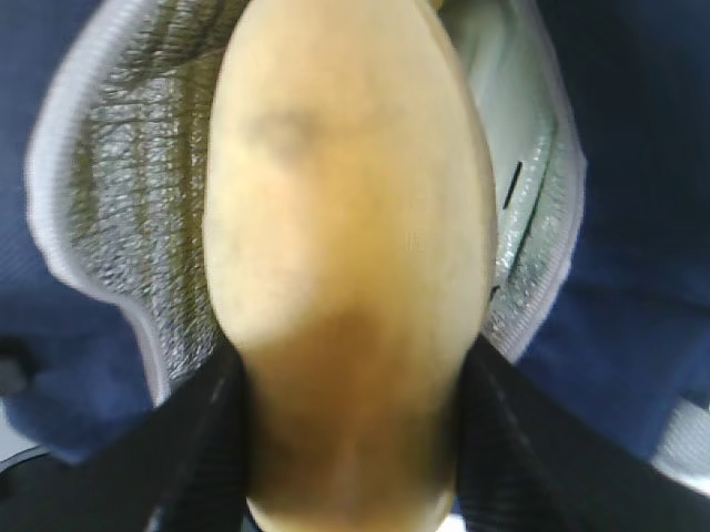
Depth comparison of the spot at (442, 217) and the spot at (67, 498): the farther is the spot at (442, 217).
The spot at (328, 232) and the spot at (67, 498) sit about 0.049 m from each other.
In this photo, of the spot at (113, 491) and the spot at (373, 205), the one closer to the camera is the spot at (113, 491).
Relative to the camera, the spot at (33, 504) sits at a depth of 0.060 m.
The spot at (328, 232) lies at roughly 0.087 m from the camera.
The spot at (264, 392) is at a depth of 0.095 m.
